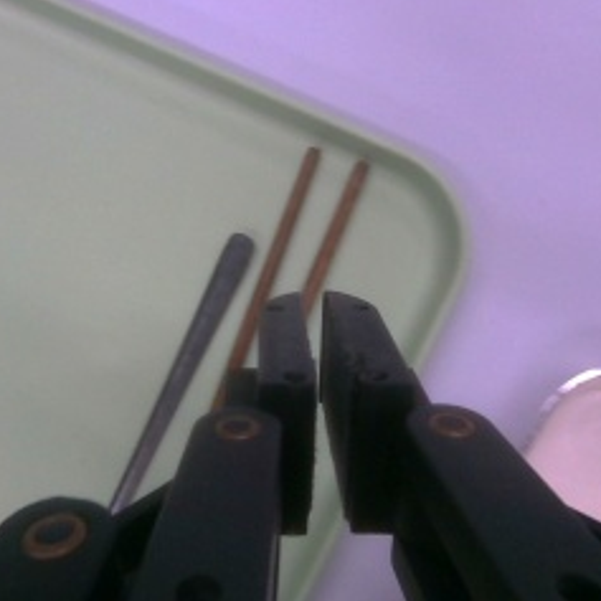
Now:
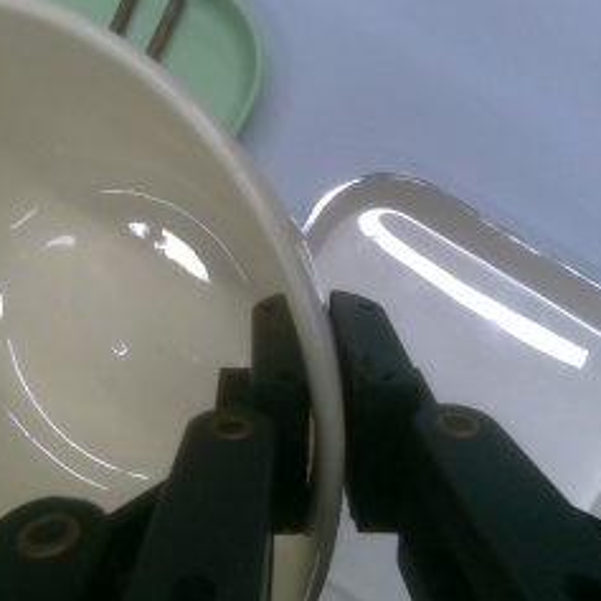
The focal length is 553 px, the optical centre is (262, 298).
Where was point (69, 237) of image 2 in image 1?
hidden
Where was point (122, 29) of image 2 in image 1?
[297, 208]
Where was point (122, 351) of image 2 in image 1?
out of view
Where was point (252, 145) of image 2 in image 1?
[446, 327]
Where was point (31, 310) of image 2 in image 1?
hidden
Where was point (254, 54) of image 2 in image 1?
[451, 233]
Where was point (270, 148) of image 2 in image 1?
[467, 329]
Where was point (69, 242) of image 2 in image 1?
hidden
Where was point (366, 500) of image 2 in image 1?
on the gripper
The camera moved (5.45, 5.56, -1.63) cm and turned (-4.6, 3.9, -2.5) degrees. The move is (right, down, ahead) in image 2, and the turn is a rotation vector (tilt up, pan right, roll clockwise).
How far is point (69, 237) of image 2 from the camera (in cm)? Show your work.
Same point in image 1: hidden, so can't triangulate
Depth ≈ 16.9 cm
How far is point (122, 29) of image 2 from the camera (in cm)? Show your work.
Same point in image 1: (297, 208)
Lens distortion: small
Without the rotation = (297, 208) rotated by (4.6, -3.9, 2.5) degrees = (264, 163)
Parallax in x = 264 - 122 = 142 px
Pixels from centre = 264 - 262 = 2 px
Depth = (focal length · move right - pixels from centre · move ahead) / parallax = (553 · 5.45 - 2 · (-1.63)) / 142 = (3013.85 - (-3.26)) / 142 = 3017.11 / 142 = 21.2 cm
